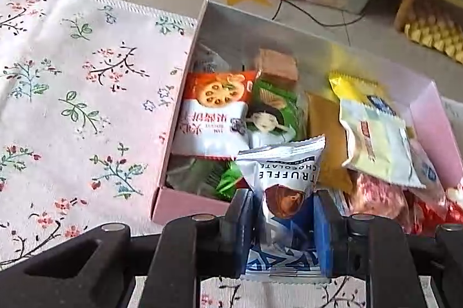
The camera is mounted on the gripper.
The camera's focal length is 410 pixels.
The floral cloth at <8, 114> is placed, relative to the pink box at <234, 34>, to the left in this shot.
depth from camera, the pink box at <234, 34> vs the floral cloth at <8, 114>: farther
In this shot, the vertical image direction of the pink box at <234, 34> with respect to the jam biscuit packet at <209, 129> is up.
